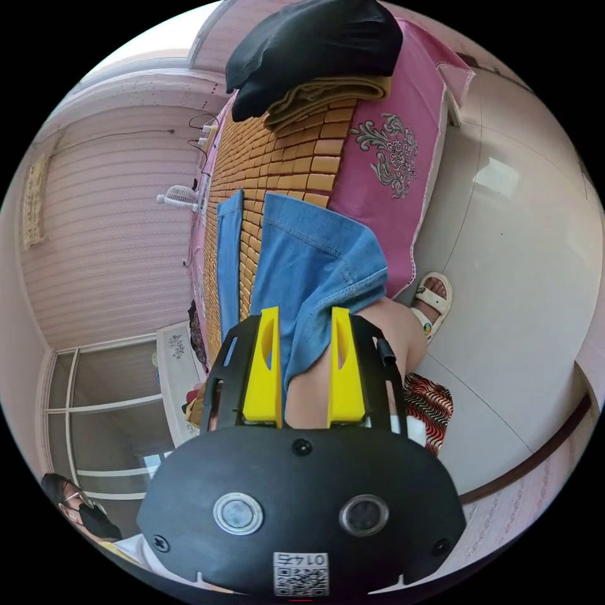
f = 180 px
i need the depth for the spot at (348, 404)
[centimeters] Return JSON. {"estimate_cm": 6.2}
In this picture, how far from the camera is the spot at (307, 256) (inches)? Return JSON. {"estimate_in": 7.4}
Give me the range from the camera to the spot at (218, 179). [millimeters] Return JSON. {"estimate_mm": 468}
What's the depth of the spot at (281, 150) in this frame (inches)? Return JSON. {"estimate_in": 7.6}
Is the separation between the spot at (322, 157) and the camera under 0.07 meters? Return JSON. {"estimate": false}
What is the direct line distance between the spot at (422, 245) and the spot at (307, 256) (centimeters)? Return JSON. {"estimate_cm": 46.8}
